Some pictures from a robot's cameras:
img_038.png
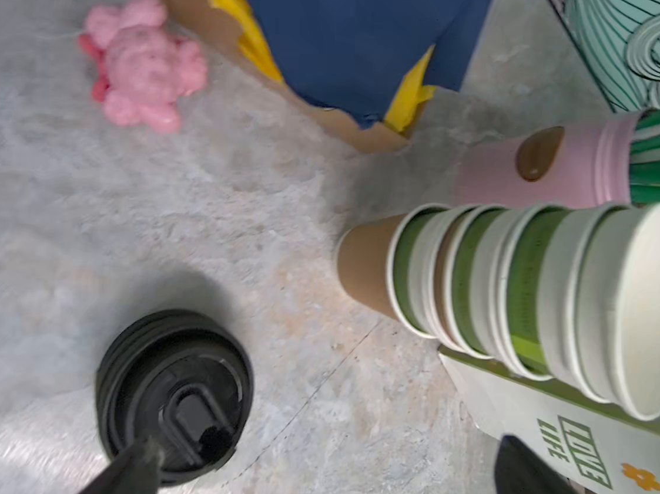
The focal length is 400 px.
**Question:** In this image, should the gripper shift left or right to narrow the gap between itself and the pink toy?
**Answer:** Left

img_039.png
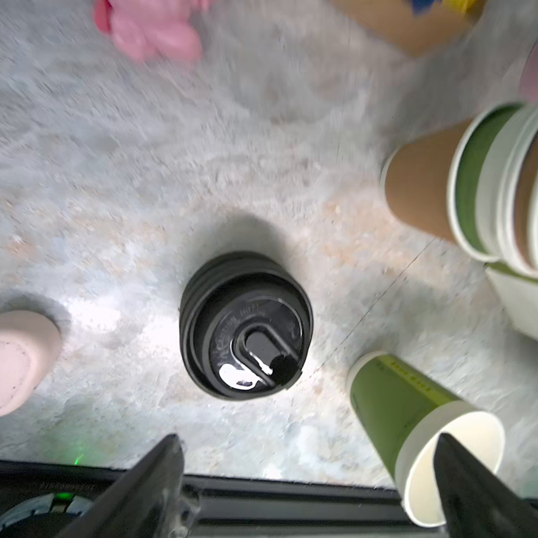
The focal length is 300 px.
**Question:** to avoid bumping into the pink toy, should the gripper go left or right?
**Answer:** Right

